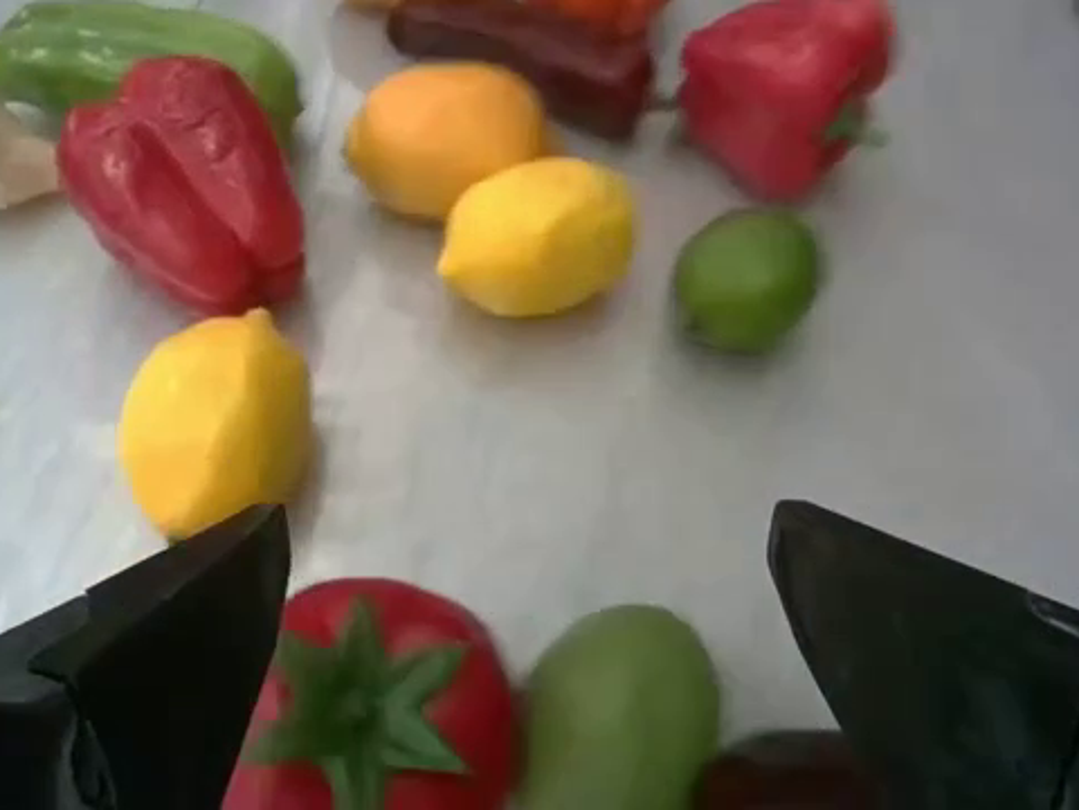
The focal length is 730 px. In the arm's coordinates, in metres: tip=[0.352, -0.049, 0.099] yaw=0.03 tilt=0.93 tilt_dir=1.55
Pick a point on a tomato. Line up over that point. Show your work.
Tomato: pixel (378, 698)
Spot straight below the gripper: (493, 645)
Offset right in the image ≈ -0.023 m
Offset up in the image ≈ -0.013 m
Image right, in the arm's axes = (cos(yaw), sin(yaw)) = (cos(0.03), sin(0.03)) = (1.000, 0.030)
Image up, in the arm's axes = (-sin(yaw), cos(yaw)) = (-0.030, 1.000)
Move = offset right × image right + offset up × image up = -0.023 × (1.000, 0.030) + (-0.013) × (-0.030, 1.000) = (-0.023, -0.014) m
Goal = tip + move = (0.352, -0.049) + (-0.023, -0.014) = (0.329, -0.063) m
Length of the move = √((-0.023)² + (-0.014)²) = 0.027 m
Lined up to begin with (within 0.02 m)? 0.027 ≥ 0.02, so no
